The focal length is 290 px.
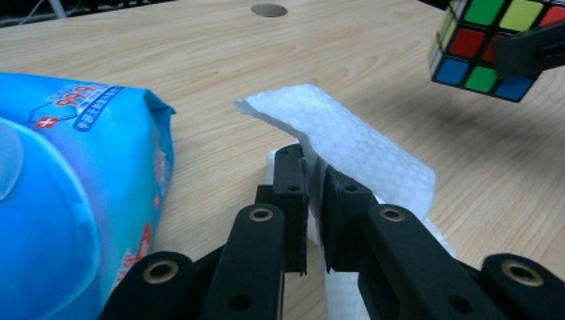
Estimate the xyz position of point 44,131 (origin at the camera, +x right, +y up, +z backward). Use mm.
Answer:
(-91, 11, -110)

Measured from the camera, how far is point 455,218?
18.2 centimetres

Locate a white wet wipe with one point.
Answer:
[353,143]

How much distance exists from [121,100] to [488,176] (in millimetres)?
240

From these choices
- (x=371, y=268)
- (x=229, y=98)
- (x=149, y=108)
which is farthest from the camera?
(x=229, y=98)

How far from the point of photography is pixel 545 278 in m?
0.05

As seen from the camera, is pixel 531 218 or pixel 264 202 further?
pixel 531 218

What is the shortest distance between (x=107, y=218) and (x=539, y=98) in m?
0.38

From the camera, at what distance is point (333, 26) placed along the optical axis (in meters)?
0.37

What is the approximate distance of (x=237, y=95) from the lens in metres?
0.25

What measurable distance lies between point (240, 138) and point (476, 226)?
0.17 m

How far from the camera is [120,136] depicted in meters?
0.13

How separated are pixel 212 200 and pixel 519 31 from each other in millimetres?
199

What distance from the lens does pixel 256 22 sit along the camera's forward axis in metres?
0.36

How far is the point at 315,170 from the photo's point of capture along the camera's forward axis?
101 mm

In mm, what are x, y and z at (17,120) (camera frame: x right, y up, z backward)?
(-103, 15, -112)

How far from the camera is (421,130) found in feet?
0.79

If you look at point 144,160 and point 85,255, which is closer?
point 85,255
